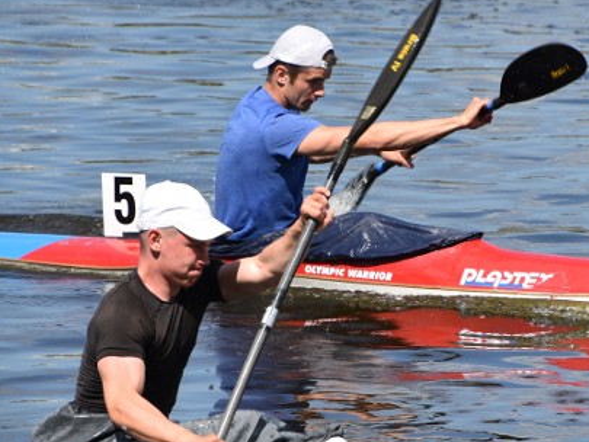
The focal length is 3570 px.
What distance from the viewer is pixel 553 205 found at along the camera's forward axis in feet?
79.6

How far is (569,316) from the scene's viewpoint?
1919 cm

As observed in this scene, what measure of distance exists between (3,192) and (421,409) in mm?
9192

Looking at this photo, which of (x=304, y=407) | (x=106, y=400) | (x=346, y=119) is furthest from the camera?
(x=346, y=119)

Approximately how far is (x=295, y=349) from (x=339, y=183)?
631 cm

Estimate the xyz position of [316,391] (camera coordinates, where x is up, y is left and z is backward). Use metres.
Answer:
(-0.80, -0.10, -16.73)

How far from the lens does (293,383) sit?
17032 mm

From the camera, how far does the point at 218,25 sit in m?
36.4

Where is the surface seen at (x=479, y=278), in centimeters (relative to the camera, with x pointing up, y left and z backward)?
(-31, -101, -1948)

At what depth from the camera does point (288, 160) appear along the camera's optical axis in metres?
17.8

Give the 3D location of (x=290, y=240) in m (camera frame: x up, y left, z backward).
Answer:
(-0.07, 0.02, -13.50)

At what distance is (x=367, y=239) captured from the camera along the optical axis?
1983 cm

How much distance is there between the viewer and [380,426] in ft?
50.9

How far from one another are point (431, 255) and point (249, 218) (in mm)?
1741

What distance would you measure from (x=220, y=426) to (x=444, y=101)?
58.3 feet

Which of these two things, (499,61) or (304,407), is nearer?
(304,407)

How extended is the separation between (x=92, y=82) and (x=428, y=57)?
380cm

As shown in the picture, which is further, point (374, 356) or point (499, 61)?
point (499, 61)

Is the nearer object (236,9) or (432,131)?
(432,131)

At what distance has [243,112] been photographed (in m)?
17.8

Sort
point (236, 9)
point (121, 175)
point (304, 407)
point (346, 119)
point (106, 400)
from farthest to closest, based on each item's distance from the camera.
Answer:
1. point (236, 9)
2. point (346, 119)
3. point (121, 175)
4. point (304, 407)
5. point (106, 400)

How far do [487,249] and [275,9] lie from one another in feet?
59.7

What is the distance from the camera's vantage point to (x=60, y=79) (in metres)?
31.9
